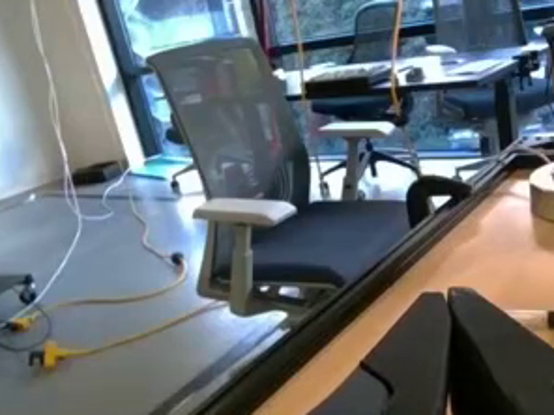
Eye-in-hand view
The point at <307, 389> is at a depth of 43 centimeters.
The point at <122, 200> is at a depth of 548 centimeters.
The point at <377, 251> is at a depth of 161 centimeters.
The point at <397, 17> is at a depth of 353 centimeters.
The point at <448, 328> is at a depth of 9 centimeters.
